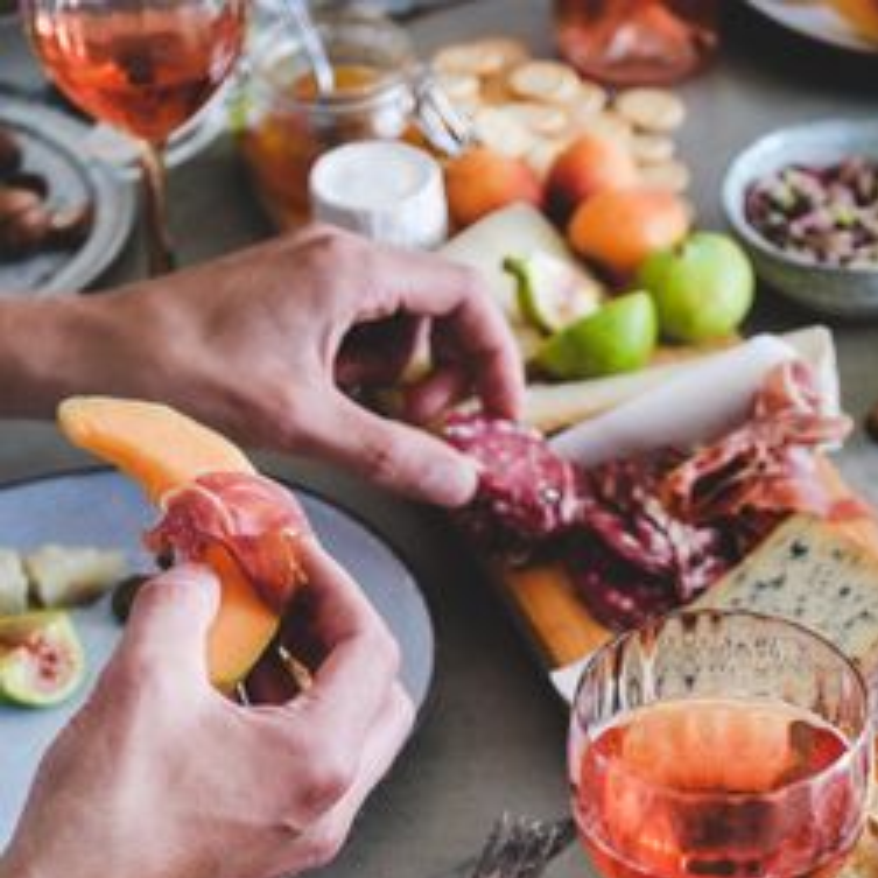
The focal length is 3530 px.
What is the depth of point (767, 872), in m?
0.95
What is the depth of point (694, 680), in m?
1.02
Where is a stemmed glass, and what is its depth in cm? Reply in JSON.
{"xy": [718, 876], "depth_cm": 95.4}
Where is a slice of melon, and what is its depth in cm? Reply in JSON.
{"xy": [166, 470], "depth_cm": 111.6}
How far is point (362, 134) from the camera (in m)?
1.43
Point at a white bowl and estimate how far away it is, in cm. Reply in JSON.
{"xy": [876, 278], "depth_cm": 134.7}
